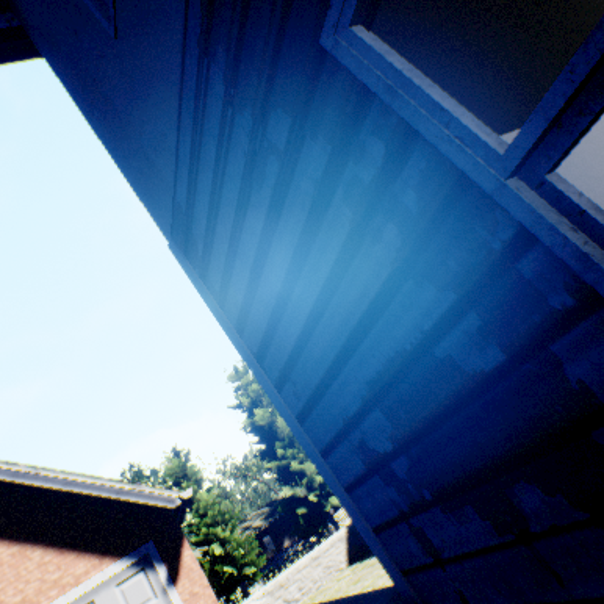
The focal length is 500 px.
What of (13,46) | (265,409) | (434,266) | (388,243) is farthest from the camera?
(265,409)

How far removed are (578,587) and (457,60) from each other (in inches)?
126

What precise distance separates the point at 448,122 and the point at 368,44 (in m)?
0.37

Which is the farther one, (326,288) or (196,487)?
(196,487)

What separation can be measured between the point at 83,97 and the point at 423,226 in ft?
11.6

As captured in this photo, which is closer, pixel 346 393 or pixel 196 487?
pixel 346 393

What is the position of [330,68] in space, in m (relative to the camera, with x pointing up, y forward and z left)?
(0.80, 1.73, -0.09)

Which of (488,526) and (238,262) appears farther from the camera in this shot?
(238,262)

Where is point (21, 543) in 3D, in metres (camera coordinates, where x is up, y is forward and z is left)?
(-4.68, 9.15, 5.47)

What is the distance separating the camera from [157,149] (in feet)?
10.4

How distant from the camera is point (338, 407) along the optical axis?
259 cm

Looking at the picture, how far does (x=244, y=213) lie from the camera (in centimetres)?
258

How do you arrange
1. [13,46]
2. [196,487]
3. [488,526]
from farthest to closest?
[196,487], [13,46], [488,526]

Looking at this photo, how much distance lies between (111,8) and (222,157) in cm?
131

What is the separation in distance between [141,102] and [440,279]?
2355 mm

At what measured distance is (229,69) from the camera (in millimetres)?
2199

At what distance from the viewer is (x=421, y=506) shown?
2337mm

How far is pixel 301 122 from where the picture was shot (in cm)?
196

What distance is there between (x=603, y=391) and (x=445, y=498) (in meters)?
0.95

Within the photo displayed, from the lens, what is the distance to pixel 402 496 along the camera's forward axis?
2433 millimetres

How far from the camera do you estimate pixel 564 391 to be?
1.53 metres

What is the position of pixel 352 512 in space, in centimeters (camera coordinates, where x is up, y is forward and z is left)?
(-117, 288, -27)

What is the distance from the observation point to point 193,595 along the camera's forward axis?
9546mm
